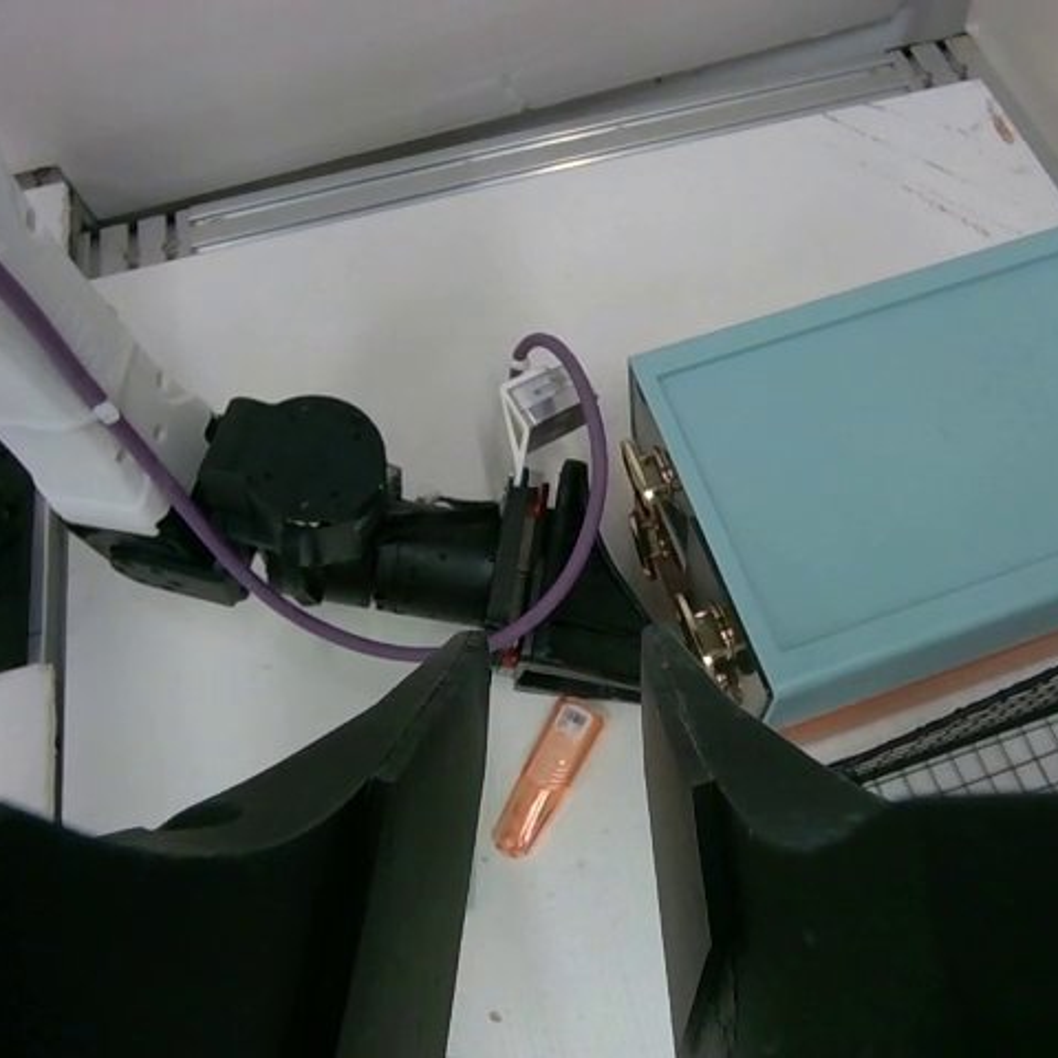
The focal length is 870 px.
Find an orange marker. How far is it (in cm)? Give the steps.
Pixel: (574, 726)
Opposite edges: (505, 851), (585, 704)
Span in the image = √((585 - 505)² + (851 - 704)²) = 167 px
Real span ≈ 8.2 cm
Distance = focal length × real span / span in the image = 870 × 8.2 / 167 = 42.7 cm
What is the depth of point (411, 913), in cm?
8.6
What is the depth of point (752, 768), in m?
0.09
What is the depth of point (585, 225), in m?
0.62
